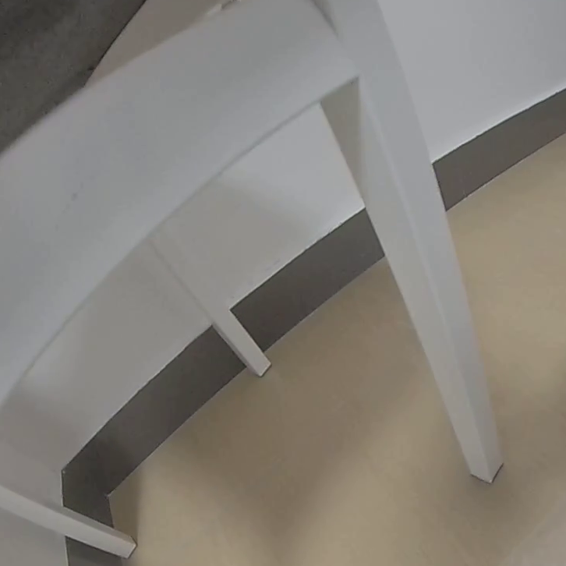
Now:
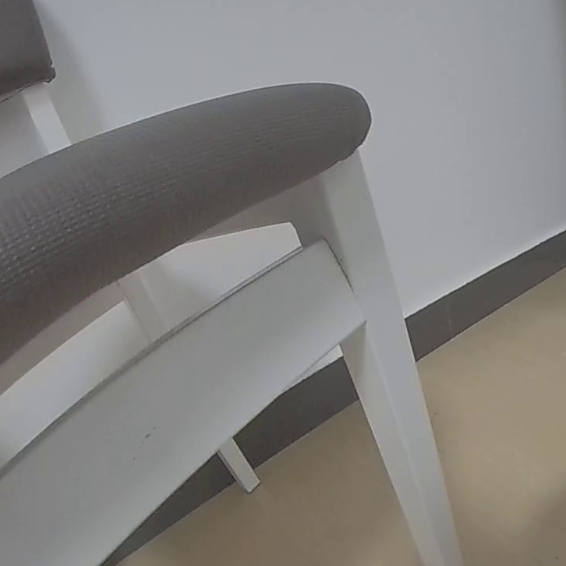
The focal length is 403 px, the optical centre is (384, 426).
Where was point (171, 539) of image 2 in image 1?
[185, 435]
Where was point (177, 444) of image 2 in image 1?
[114, 213]
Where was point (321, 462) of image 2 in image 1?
[333, 335]
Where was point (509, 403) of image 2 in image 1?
[532, 258]
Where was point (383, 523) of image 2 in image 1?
[405, 390]
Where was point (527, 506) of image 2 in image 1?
[559, 363]
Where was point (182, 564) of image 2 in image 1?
[199, 457]
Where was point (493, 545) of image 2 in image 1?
[524, 404]
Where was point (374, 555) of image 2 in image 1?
[397, 423]
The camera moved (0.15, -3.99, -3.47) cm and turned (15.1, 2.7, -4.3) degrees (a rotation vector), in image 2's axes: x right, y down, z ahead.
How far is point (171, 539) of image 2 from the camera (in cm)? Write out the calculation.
In image 1: (185, 435)
Lens distortion: too large to triangulate
Depth by eye ≈ 56.8 cm
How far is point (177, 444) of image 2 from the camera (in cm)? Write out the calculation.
In image 1: (114, 213)
Lens distortion: too large to triangulate
Depth by eye ≈ 12.1 cm
